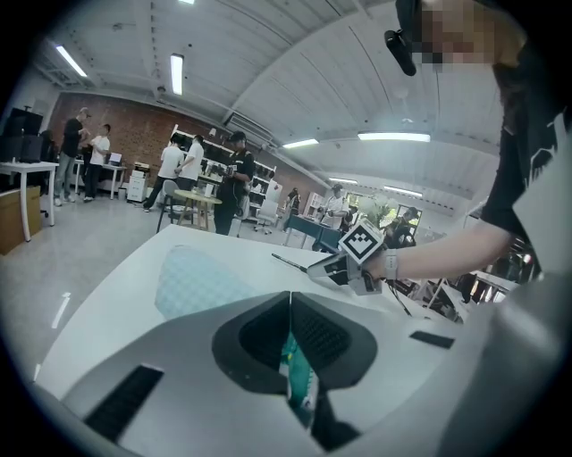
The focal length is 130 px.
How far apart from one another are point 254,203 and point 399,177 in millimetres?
4613

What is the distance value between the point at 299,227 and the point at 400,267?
2.184 metres

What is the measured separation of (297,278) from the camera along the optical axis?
337 millimetres

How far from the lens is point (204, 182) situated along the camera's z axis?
3059 mm

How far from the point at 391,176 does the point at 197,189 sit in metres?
4.982

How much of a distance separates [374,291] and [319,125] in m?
3.428

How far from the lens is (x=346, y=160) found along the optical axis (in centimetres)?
384.0

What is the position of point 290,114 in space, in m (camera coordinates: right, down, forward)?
(0.035, -2.514, 2.486)

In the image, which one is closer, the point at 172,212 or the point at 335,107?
the point at 172,212

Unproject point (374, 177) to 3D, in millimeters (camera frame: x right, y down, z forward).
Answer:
(3010, -1784, 4142)

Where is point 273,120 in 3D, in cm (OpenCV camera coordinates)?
(-39.0, -271.4, 289.5)

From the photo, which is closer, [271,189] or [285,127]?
[285,127]

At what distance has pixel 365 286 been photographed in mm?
263

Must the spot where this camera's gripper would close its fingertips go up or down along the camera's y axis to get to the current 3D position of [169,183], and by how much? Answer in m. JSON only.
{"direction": "up", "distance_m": 0.676}

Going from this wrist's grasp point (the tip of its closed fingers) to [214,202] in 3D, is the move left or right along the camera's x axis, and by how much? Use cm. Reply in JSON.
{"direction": "left", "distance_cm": 89.6}

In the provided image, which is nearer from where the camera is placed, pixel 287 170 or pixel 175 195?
pixel 175 195

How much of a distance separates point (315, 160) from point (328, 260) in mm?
5170

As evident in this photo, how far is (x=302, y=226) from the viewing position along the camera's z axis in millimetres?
2372

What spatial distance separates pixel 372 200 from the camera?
16.35 inches

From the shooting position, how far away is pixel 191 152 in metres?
2.088

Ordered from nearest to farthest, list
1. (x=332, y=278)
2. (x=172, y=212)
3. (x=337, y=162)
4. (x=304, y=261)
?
(x=332, y=278) < (x=304, y=261) < (x=172, y=212) < (x=337, y=162)

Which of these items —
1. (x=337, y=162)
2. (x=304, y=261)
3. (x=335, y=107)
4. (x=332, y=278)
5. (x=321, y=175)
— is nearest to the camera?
(x=332, y=278)

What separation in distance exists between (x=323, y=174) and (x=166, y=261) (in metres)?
5.595

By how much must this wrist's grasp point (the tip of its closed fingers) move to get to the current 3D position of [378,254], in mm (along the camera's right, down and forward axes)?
(183, 5, 148)

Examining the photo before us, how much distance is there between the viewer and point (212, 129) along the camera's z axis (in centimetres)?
269.5

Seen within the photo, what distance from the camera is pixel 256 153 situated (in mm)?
3954

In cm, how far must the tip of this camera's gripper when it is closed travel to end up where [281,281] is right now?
20.5
